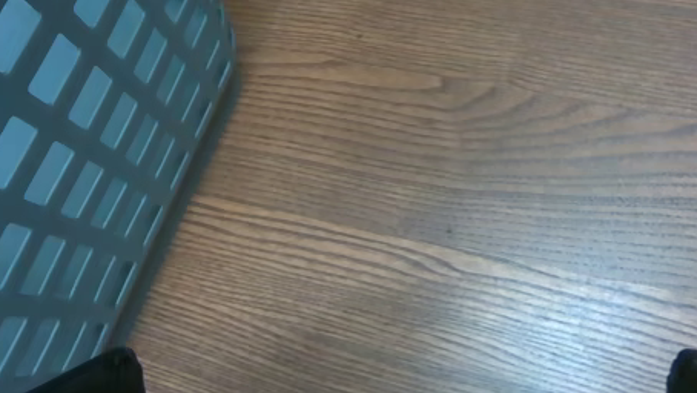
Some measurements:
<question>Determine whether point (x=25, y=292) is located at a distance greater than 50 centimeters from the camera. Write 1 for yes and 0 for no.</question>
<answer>0</answer>
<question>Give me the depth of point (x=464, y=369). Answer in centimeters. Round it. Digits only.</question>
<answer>29</answer>
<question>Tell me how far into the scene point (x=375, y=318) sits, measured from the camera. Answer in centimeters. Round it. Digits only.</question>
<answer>31</answer>
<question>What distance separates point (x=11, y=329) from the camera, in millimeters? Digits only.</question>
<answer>223</answer>
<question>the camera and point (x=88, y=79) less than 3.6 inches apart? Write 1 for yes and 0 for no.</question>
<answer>0</answer>
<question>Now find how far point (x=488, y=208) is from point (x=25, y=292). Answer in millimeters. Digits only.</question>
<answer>251</answer>
